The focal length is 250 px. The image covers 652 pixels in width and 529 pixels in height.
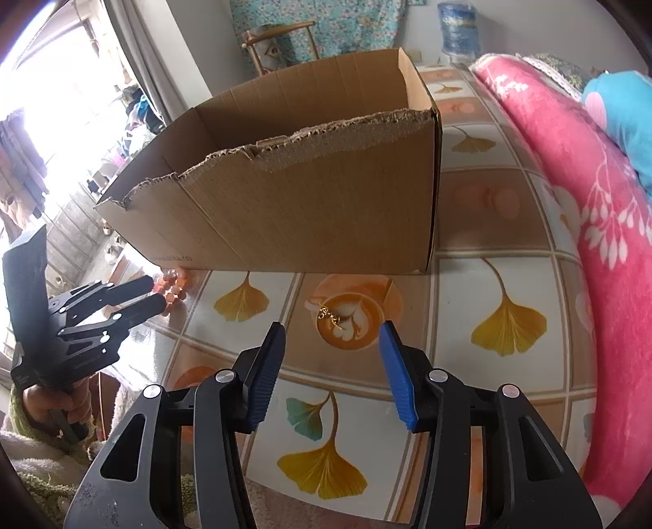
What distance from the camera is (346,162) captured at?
0.099 meters

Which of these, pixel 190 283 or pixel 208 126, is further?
pixel 208 126

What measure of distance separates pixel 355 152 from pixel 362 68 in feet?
0.713

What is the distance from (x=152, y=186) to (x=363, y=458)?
207 millimetres

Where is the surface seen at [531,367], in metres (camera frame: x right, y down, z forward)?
(0.116, 0.059, 0.105)

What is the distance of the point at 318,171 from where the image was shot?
0.349 feet

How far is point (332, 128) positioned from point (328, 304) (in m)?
0.116

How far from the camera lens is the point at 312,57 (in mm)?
1347

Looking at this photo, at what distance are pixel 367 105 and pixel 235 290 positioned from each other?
0.255 m

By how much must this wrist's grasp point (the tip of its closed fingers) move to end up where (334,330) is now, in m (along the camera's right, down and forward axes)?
(-0.001, 0.004, 0.031)

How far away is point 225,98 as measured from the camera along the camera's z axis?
10.46 inches

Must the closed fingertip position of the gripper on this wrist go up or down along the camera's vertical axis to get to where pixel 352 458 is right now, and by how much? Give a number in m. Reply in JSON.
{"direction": "down", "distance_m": 0.071}

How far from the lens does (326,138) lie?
9.1cm

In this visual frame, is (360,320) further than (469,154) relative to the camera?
No

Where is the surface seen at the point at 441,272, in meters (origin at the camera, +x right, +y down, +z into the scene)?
(0.074, 0.003, 0.162)

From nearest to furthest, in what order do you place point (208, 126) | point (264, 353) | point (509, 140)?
point (264, 353), point (509, 140), point (208, 126)

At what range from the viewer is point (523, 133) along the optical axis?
0.829 ft

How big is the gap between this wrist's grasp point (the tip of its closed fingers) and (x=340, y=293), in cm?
4.9

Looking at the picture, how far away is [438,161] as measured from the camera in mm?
91

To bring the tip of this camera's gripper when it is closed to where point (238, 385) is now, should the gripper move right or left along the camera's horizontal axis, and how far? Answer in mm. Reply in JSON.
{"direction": "left", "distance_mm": 34}

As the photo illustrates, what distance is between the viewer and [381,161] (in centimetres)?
9.6

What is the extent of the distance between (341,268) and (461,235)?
9.3 cm

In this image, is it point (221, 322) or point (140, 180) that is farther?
point (140, 180)

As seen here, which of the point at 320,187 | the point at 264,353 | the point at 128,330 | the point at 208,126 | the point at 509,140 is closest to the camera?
the point at 264,353

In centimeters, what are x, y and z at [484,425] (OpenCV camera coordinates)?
(5.2, 5.4, 6.2)

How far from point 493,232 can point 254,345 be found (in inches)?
7.69

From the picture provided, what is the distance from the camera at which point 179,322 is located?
197mm
